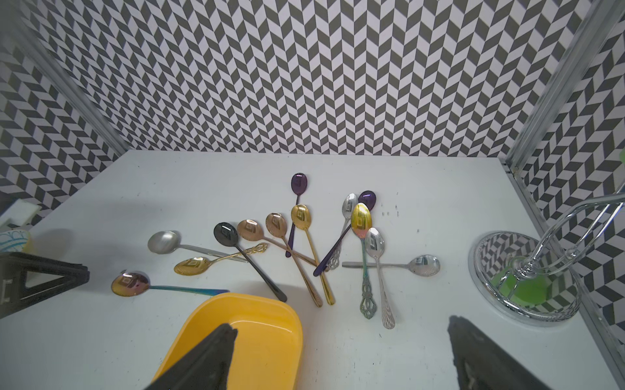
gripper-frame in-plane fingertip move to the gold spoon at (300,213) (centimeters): 6 to the left; 14 down
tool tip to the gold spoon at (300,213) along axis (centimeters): 34
